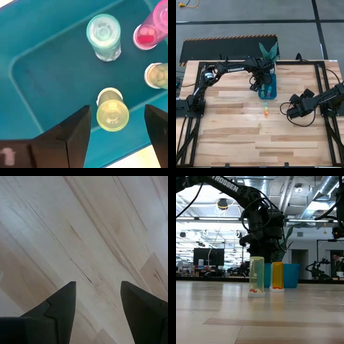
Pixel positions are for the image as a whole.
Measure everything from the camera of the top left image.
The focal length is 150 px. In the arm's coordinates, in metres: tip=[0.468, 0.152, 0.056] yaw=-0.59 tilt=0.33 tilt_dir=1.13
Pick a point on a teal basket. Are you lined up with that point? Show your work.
Teal basket: pixel (48, 70)
Where the gripper would land: (119, 111)
Error right in the image ~ -0.073 m
Error up in the image ~ 0.035 m
Image right, in the arm's axes = (cos(yaw), sin(yaw)) = (cos(-0.59), sin(-0.59)) = (0.831, -0.556)
Image up, in the arm's axes = (-sin(yaw), cos(yaw)) = (0.556, 0.831)
Move = error right * image right + error up * image up = -0.073 * (0.831, -0.556) + 0.035 * (0.556, 0.831) = (-0.041, 0.070) m
Goal = tip + move = (0.468, 0.152) + (-0.041, 0.070) = (0.427, 0.222) m
Length of the move = sqrt((-0.041)**2 + 0.070**2) = 0.081 m
Lined up (within 0.02 m)? 0.081 >= 0.02, so no
